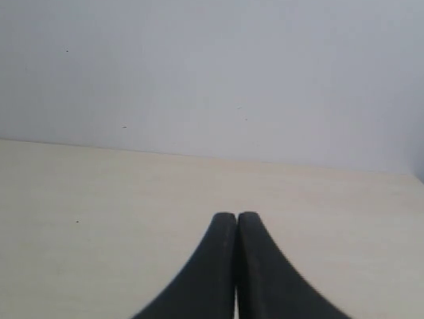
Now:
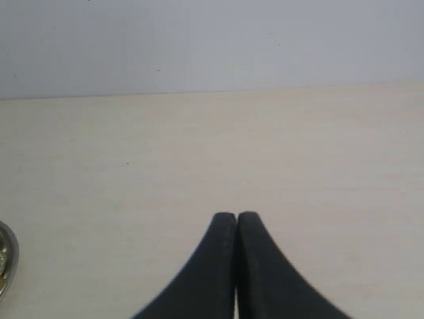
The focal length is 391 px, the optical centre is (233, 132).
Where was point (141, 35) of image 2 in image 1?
[115, 92]
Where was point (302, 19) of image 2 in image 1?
[271, 100]
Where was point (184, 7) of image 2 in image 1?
[162, 73]
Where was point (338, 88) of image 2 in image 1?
[298, 168]
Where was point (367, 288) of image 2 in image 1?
out of view
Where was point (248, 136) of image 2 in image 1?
[207, 207]
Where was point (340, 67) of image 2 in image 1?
[302, 149]
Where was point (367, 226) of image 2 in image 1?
hidden
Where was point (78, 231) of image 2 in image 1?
[13, 294]
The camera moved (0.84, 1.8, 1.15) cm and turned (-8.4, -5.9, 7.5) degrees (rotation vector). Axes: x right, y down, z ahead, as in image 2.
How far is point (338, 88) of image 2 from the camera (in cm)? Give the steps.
Same point in image 1: (298, 168)
Lens distortion: small
With the camera's turn undone = (298, 168) rotated by (8.4, 5.9, -7.5) degrees = (341, 99)
Disparity in y = 99 - 88 = 11 px
Pixels from centre = 99 - 132 = -33 px
Depth = (focal length * move down - pixels from centre * move ahead) / disparity = (391 * 1.8 - (-33) * 1.15) / 11 = (703.8 - (-37.95)) / 11 = 741.75 / 11 = 67.4 cm
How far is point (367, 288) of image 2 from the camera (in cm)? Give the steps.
Same point in image 1: out of view, so can't triangulate
Depth ≈ 32.6 cm
